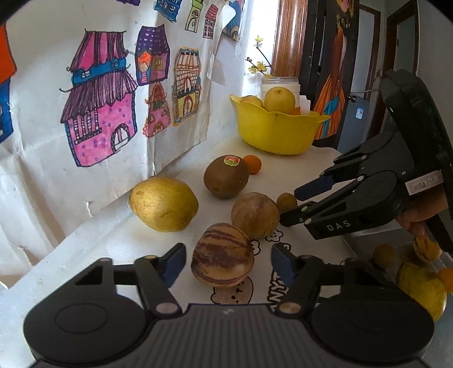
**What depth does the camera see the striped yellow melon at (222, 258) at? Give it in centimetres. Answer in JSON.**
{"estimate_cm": 13.5}

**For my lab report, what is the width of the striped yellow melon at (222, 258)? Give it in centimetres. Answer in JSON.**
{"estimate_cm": 4.2}

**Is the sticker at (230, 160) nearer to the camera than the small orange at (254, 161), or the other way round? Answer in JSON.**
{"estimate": "sticker"}

